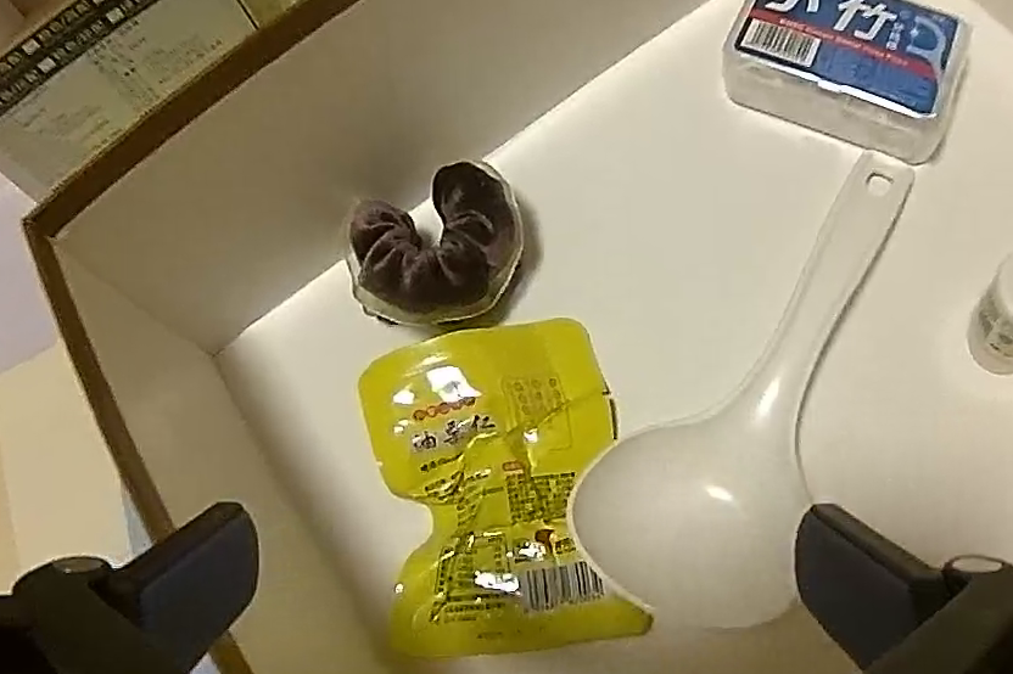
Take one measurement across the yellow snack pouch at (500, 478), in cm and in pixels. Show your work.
Actual size: about 10.4 cm
Endpoints: (480, 329), (523, 651)
Size in pixels = sqrt((523 - 480)^2 + (651 - 329)^2) = 325 px
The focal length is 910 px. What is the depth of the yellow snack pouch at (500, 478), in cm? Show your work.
Depth = focal length * actual size / size in pixels = 910 * 10.4 / 325 = 29.1 cm
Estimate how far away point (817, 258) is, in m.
0.288
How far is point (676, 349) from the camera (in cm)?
30.3
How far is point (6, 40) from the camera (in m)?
0.303
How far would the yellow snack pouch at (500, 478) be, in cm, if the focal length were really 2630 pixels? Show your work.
Depth = focal length * actual size / size in pixels = 2630 * 10.4 / 325 = 84.2 cm
